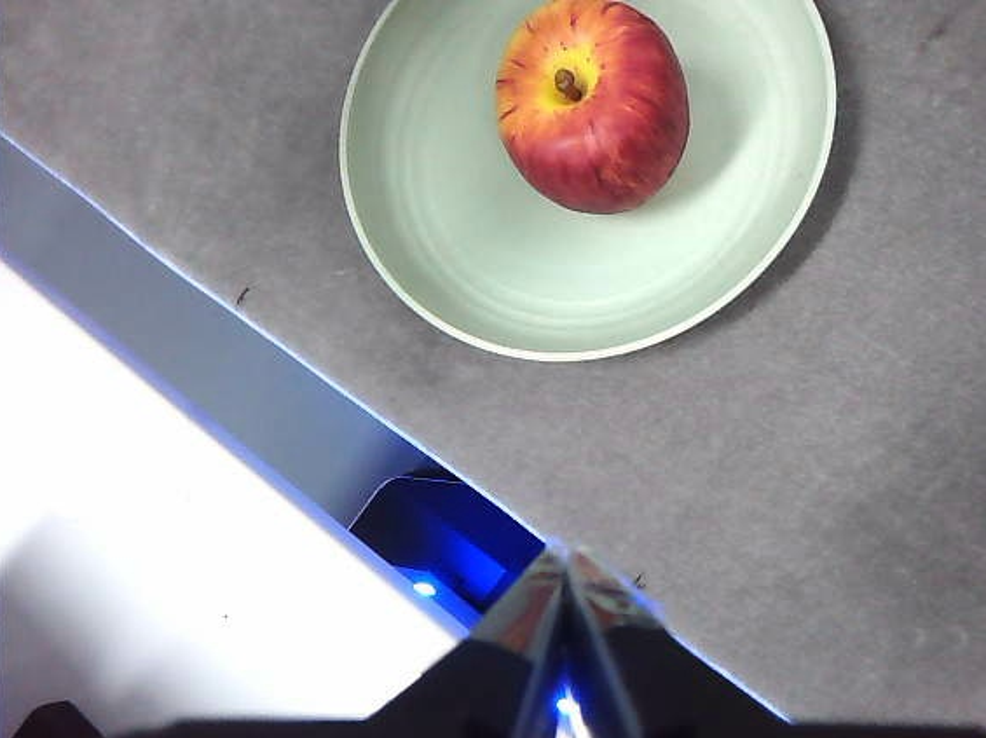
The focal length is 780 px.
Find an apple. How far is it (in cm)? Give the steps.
Position in the image: (590, 107)
Edges: (496, 107), (688, 107)
Span in the image = 688 - 496 = 192 px
True span ≈ 6.8 cm
Distance = focal length × true span / span in the image = 780 × 6.8 / 192 = 27.6 cm
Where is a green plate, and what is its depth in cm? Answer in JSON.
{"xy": [482, 245], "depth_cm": 33.6}
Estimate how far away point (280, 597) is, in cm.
33.4
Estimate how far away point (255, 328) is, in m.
0.361
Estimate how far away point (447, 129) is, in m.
0.353
